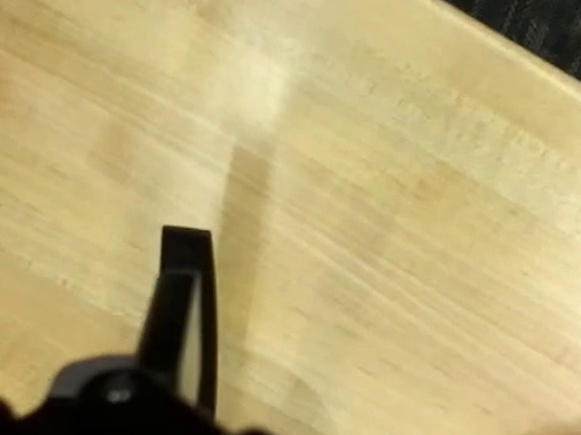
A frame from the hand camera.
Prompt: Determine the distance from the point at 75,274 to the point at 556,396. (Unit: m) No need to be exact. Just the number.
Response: 0.21

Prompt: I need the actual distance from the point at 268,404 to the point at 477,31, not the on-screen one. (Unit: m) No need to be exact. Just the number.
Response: 0.18

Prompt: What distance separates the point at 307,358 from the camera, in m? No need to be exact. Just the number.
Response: 0.37

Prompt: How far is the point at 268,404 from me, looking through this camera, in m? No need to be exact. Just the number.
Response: 0.37

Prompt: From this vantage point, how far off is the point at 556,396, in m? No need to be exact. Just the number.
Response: 0.36

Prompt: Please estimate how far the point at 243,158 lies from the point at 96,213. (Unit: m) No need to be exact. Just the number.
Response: 0.07

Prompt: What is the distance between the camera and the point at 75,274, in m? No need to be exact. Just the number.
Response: 0.37

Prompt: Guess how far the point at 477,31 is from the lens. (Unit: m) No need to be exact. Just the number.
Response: 0.33

